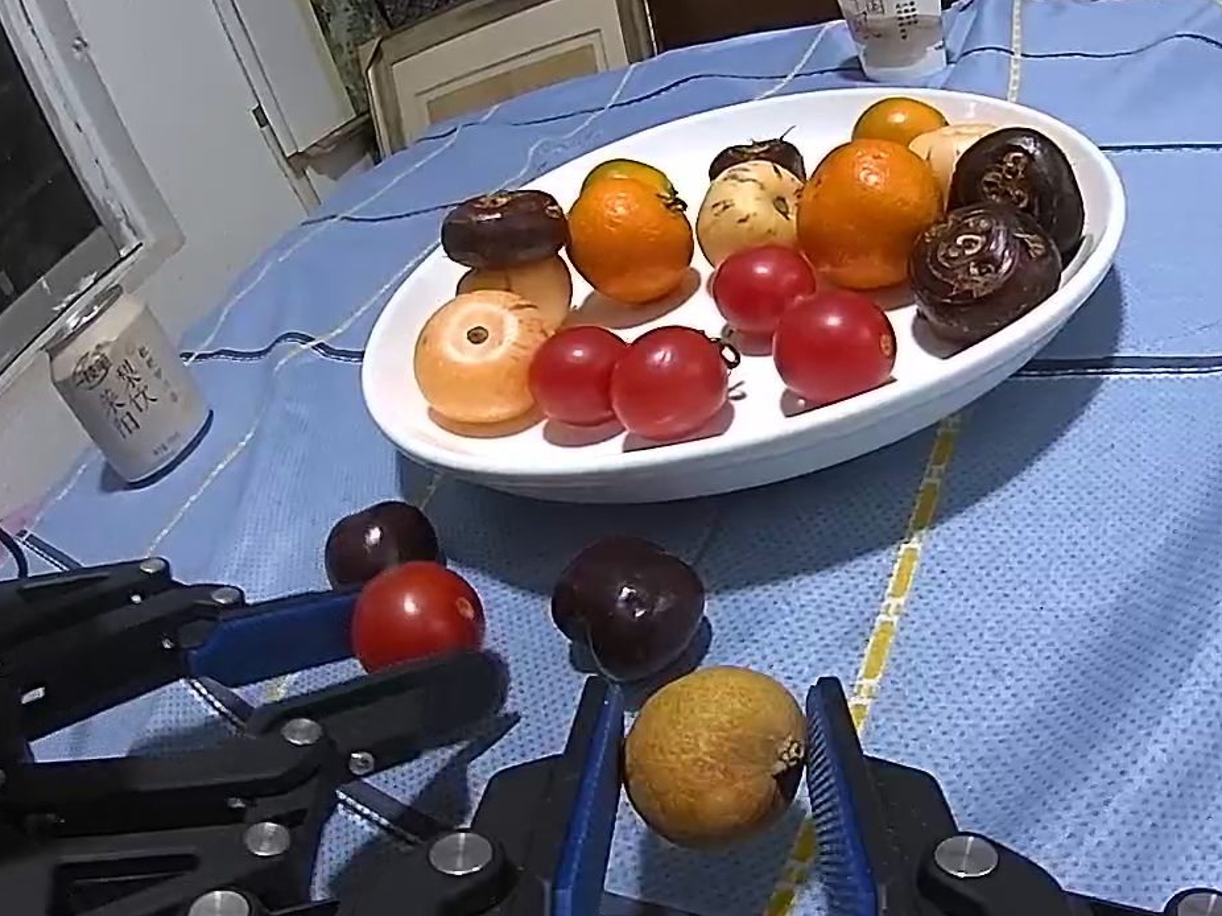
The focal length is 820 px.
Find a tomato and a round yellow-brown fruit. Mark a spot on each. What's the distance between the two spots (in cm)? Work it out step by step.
Tomato: at (416, 611), depth ≈ 16.6 cm
Round yellow-brown fruit: at (710, 766), depth ≈ 11.1 cm
Offset in the image plane ≈ 6.5 cm
Depth offset = 16.6 - 11.1 = 5.5 cm
Straight-line distance = sqrt(offset in the image plane^2 + depth offset^2) = sqrt(6.5^2 + 5.5^2) = 8.5 cm
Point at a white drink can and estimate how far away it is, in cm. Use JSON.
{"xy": [132, 390], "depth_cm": 32.1}
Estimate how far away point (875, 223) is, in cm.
22.4
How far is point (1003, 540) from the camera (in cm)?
17.6
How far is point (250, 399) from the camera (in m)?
0.371
